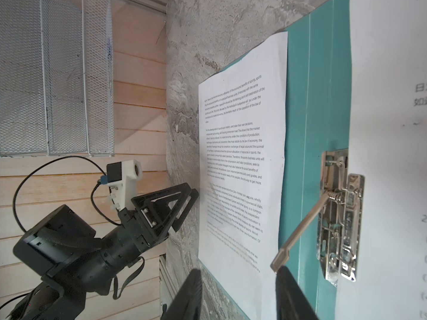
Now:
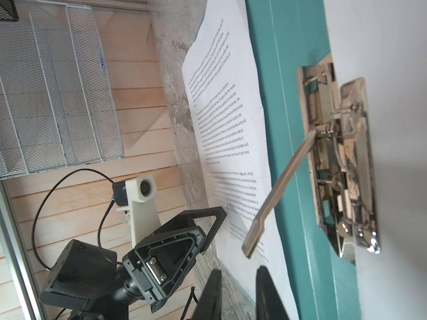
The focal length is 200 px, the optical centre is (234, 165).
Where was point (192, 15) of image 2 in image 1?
[237, 42]
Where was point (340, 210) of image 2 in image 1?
moved
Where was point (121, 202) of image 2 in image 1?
moved
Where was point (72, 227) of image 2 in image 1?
[31, 221]
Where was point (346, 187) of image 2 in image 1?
moved
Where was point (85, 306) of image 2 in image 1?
moved
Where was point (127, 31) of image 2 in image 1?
[138, 26]
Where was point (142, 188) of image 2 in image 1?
moved
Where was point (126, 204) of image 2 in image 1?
moved
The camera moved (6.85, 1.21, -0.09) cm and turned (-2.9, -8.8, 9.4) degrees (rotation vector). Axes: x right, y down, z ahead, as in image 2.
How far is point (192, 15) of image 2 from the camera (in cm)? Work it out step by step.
In image 1: (237, 42)
Lens distortion: small, but non-square pixels can throw off triangulation
Depth ≈ 24.9 cm
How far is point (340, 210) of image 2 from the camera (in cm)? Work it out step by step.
In image 1: it moved, so can't triangulate
Depth ≈ 9.9 cm
